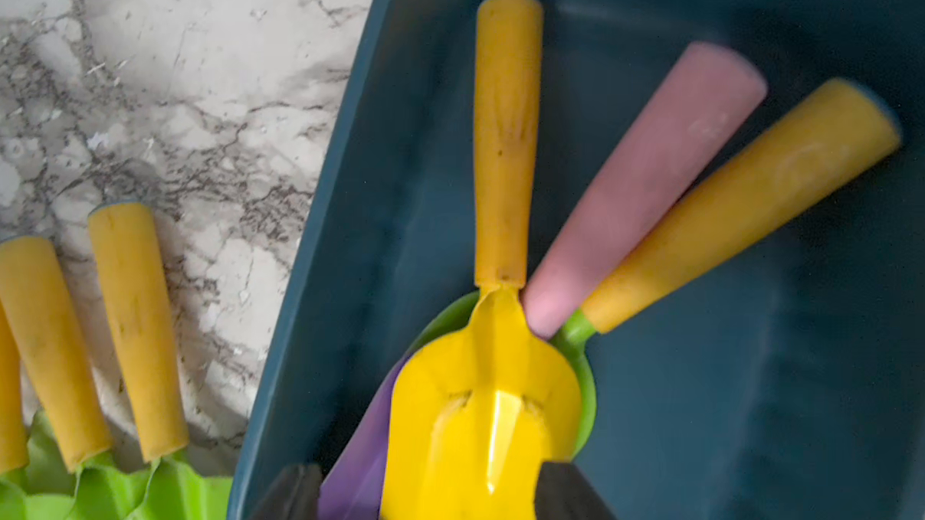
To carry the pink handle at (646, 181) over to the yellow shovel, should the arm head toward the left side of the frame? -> yes
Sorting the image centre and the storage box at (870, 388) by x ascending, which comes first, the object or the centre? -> the centre
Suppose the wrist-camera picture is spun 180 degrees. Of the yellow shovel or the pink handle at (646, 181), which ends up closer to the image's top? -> the yellow shovel
